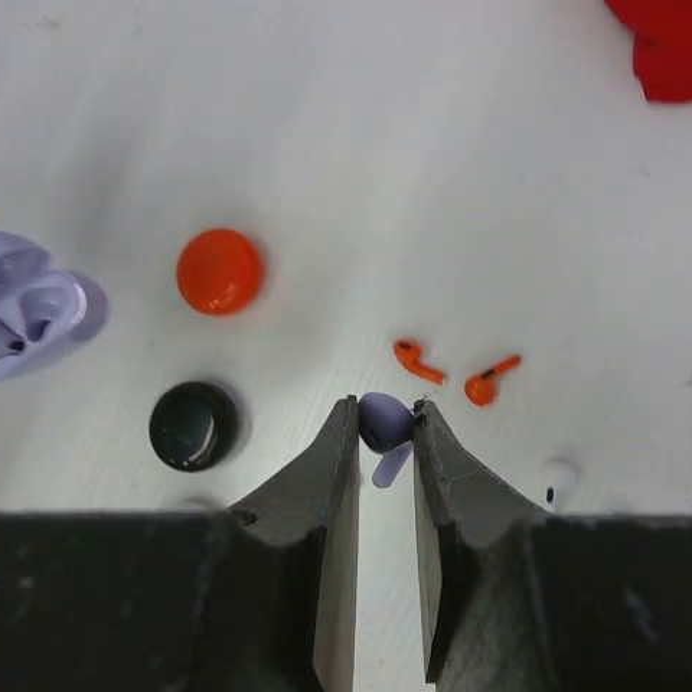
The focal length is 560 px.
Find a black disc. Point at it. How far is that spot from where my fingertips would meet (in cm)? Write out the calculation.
Where the fingertips would meet: pixel (389, 411), depth ≈ 14.9 cm
Black disc: pixel (192, 421), depth ≈ 29.4 cm
Forward = object depth - fingertip depth = 29.4 - 14.9 = 14.5 cm
Right of the fingertips ≈ -10.5 cm
Down from the fingertips ≈ 2.2 cm
Straight-line distance = sqrt(forward^2 + right^2 + down^2) = sqrt(14.5^2 + (-10.5)^2 + 2.2^2) = 18.0 cm
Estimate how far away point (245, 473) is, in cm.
30.6
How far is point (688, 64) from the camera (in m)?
0.268
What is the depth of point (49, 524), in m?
0.035
